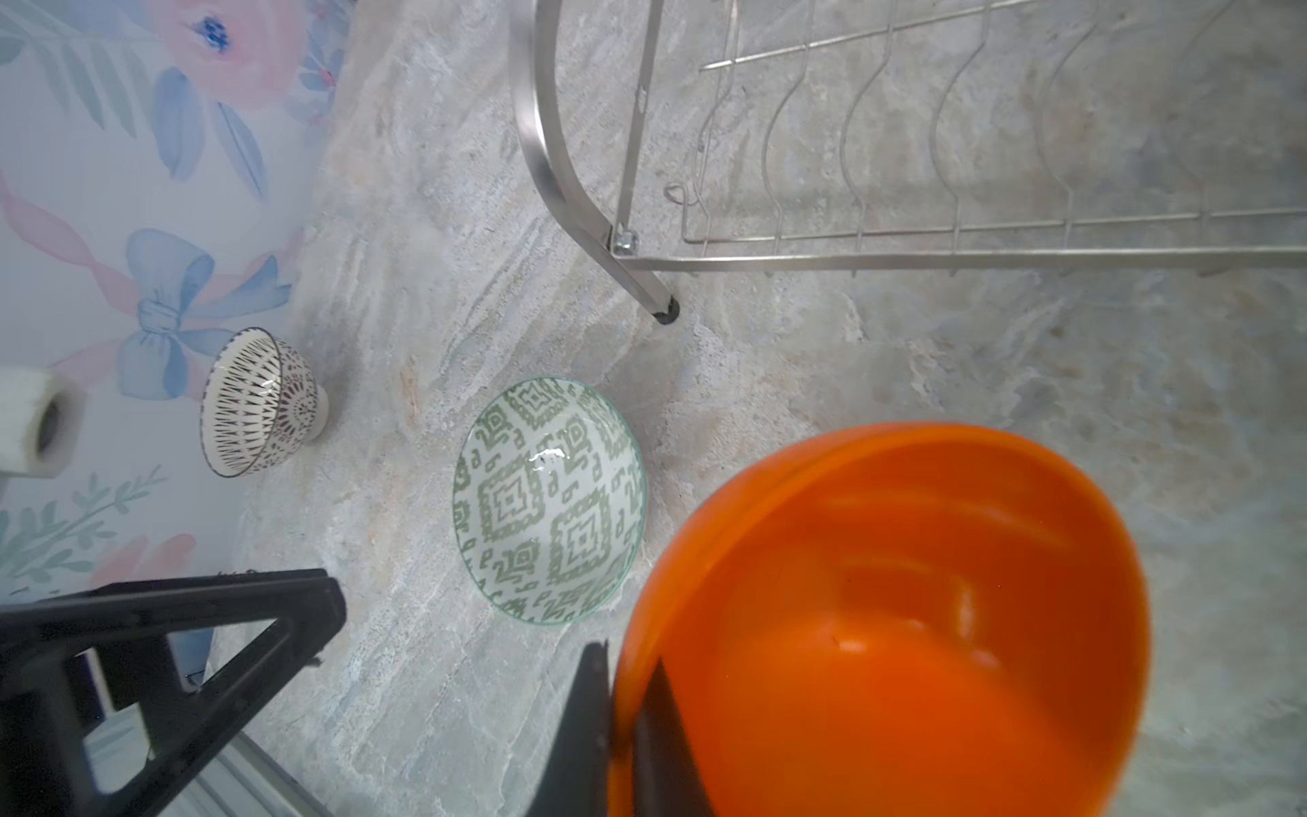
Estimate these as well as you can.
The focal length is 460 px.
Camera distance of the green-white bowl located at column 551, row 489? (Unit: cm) About 28.9 cm.
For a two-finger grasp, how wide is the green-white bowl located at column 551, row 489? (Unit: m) About 0.111 m.
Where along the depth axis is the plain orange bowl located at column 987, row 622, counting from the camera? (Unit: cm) About 11.5 cm.
